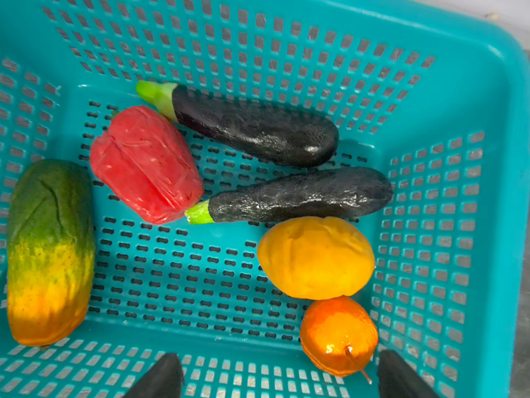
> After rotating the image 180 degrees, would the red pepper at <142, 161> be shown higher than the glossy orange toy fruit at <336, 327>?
no
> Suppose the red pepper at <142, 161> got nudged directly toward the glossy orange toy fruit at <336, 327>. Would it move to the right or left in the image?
right
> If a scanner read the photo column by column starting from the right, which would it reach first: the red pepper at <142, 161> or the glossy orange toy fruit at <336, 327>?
the glossy orange toy fruit
